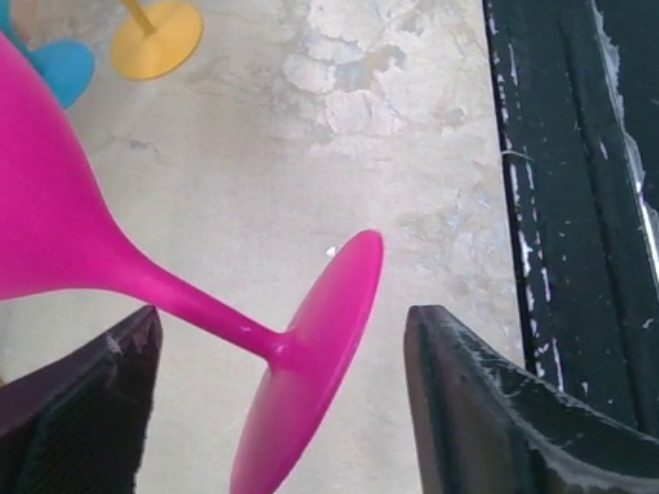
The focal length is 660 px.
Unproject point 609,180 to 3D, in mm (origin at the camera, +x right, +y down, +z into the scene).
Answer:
(145, -35, 341)

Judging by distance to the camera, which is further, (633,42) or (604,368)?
(633,42)

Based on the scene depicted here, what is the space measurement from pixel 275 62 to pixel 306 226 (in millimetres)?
130

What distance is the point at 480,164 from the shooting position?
37.0 cm

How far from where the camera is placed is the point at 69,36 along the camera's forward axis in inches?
19.91

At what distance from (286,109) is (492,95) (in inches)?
5.07

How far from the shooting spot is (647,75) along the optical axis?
14.03 inches

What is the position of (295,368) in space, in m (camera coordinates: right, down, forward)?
(-0.008, 0.027, 0.151)

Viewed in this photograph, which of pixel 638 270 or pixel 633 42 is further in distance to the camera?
pixel 633 42

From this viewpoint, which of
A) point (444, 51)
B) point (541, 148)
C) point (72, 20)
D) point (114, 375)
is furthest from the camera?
point (72, 20)

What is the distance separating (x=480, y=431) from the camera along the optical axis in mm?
102

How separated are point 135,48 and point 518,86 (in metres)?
0.274

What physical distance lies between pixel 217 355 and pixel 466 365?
0.869 ft

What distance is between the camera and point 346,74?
0.421 m

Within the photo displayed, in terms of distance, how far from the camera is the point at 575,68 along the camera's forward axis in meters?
0.373

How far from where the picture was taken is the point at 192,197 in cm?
40.9

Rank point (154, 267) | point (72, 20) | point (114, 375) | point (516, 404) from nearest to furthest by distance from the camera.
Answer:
1. point (516, 404)
2. point (114, 375)
3. point (154, 267)
4. point (72, 20)

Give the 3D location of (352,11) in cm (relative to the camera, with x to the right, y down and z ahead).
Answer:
(1.6, -16.1, 44.2)

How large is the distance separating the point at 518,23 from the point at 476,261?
15.9 centimetres

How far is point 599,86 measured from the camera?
0.365m

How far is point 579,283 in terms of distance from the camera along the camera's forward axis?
1.063 ft
